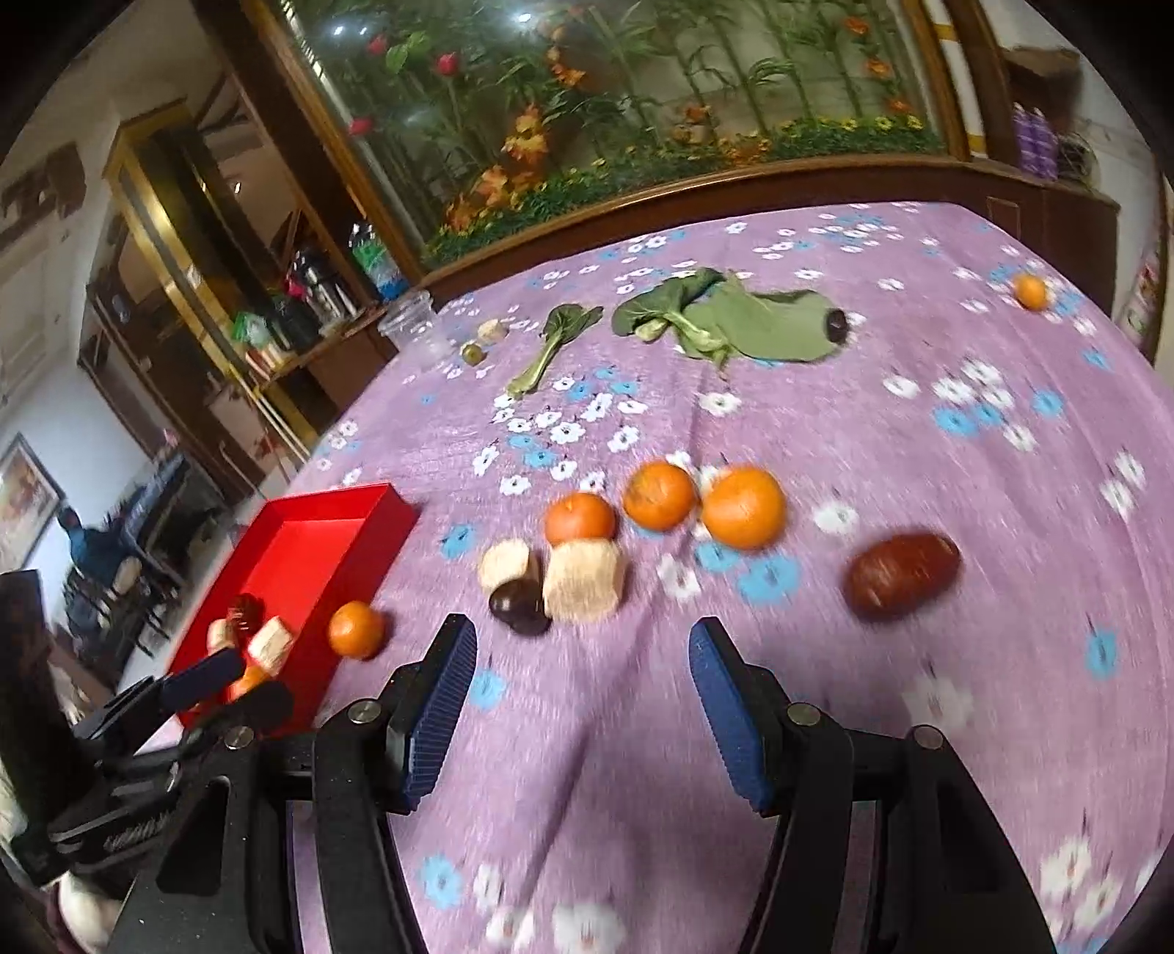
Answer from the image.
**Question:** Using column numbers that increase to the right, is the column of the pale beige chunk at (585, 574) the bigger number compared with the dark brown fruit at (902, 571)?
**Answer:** No.

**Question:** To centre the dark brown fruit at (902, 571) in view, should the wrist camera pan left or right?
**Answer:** Right.

